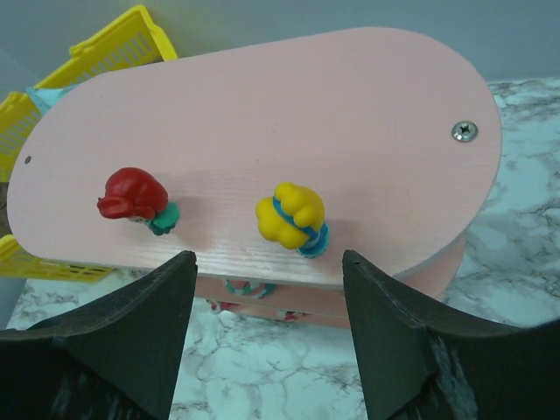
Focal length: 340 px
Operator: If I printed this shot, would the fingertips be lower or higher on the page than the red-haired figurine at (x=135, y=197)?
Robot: Lower.
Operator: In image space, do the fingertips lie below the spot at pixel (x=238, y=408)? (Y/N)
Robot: N.
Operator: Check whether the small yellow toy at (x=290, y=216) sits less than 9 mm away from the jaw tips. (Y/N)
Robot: N.
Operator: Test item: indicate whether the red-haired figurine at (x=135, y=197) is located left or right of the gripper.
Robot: Left!
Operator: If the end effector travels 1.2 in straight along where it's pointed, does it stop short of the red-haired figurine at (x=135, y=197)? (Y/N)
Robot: Y.
